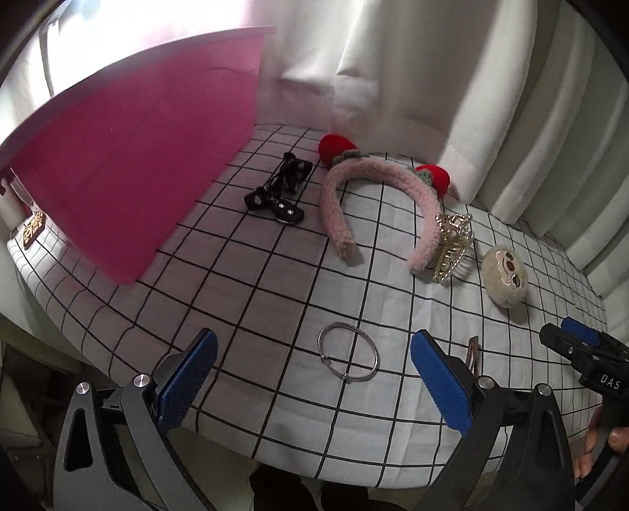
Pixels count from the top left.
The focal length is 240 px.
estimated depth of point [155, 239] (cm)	19.8
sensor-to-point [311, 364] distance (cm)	17.3
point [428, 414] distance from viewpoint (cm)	15.7
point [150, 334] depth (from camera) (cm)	16.5
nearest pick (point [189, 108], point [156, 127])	point [156, 127]
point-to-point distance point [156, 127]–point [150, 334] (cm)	16.9
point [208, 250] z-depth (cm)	21.7
